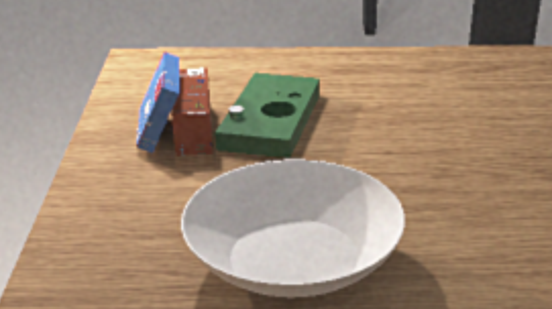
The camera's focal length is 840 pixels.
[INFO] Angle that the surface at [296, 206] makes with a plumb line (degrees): 51
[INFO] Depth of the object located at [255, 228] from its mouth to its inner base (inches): 1.7
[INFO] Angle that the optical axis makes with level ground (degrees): 30
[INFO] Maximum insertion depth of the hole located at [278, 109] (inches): 0.7
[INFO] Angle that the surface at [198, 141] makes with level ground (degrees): 90
